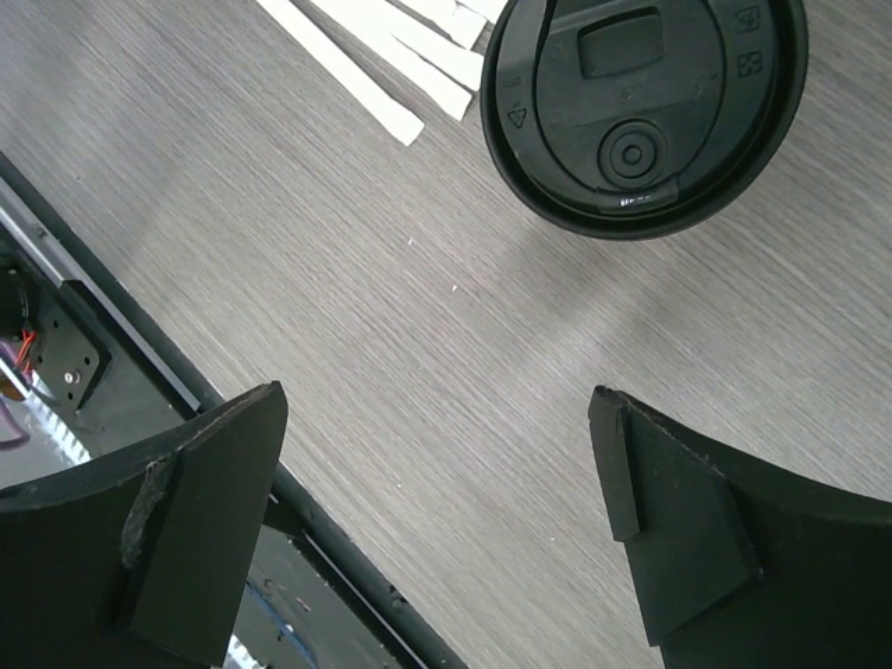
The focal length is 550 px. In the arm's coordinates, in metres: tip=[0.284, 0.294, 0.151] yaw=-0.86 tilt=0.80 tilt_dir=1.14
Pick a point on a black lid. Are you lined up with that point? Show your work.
Black lid: pixel (633, 112)
Spot straight below the gripper: (548, 330)
Offset right in the image ≈ 0.045 m
Offset up in the image ≈ 0.078 m
Image right, in the arm's axes = (cos(yaw), sin(yaw)) = (cos(-0.86), sin(-0.86)) = (0.652, -0.758)
Image up, in the arm's axes = (-sin(yaw), cos(yaw)) = (0.758, 0.652)
Move = offset right × image right + offset up × image up = 0.045 × (0.652, -0.758) + 0.078 × (0.758, 0.652) = (0.088, 0.017) m
New position = tip + move = (0.284, 0.294) + (0.088, 0.017) = (0.372, 0.311) m
Distance to move = √(0.088² + 0.017²) = 0.090 m
Lined up (within 0.02 m)? 0.090 ≥ 0.02, so no
